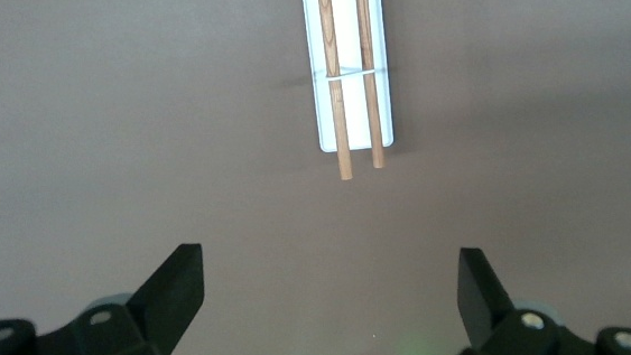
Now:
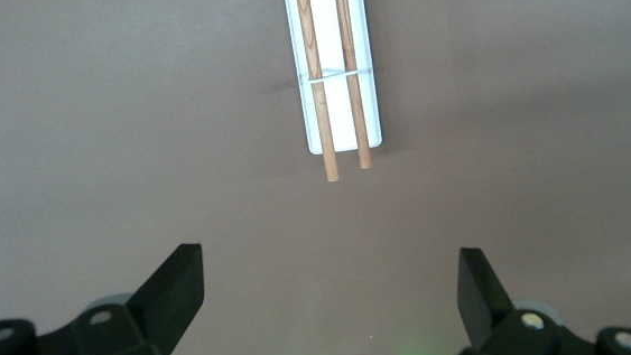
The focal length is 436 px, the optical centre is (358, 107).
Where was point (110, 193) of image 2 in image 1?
[118, 184]
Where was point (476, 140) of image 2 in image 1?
[488, 143]
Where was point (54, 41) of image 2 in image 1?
[68, 30]
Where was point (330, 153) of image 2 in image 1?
[344, 152]
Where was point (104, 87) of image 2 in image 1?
[117, 78]
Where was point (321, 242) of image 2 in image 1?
[328, 240]
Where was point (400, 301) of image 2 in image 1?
[405, 302]
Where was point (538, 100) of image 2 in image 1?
[551, 105]
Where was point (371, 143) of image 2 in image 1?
[384, 143]
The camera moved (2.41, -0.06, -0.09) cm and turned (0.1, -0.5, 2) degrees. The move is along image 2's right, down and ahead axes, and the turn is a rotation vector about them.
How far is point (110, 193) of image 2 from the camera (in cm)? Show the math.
Same point in image 1: (118, 184)
Lens distortion: small
Corrected for the turn = (118, 184) rotated by (-0.1, 0.5, -2) degrees = (126, 193)
Parallax in x = 126 - 110 = 16 px
Pixels from centre = 126 - 358 = -232 px
Depth = (focal length * move right - pixels from centre * move ahead) / parallax = (436 * 2.41 - (-232) * (-0.09)) / 16 = (1050.76 - 20.88) / 16 = 1029.88 / 16 = 64.4 cm
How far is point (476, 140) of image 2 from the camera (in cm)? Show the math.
Same point in image 1: (488, 143)
Lens distortion: small
Corrected for the turn = (488, 143) rotated by (-0.1, 0.5, -2) degrees = (493, 139)
Parallax in x = 493 - 476 = 17 px
Pixels from centre = 493 - 358 = 135 px
Depth = (focal length * move right - pixels from centre * move ahead) / parallax = (436 * 2.41 - 135 * (-0.09)) / 17 = (1050.76 - (-12.15)) / 17 = 1062.91 / 17 = 62.5 cm
